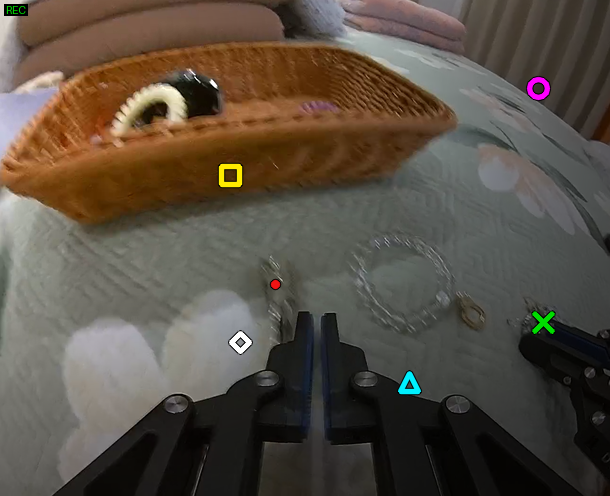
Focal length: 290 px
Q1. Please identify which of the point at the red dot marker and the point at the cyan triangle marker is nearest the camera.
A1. The point at the cyan triangle marker, it seems.

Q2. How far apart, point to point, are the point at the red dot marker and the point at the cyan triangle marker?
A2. Straight line: 7.8 cm.

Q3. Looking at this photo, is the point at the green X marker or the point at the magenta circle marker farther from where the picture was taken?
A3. Looks like the point at the magenta circle marker.

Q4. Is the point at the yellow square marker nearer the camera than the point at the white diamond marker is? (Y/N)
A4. N

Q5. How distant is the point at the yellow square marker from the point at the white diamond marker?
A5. 8.7 cm

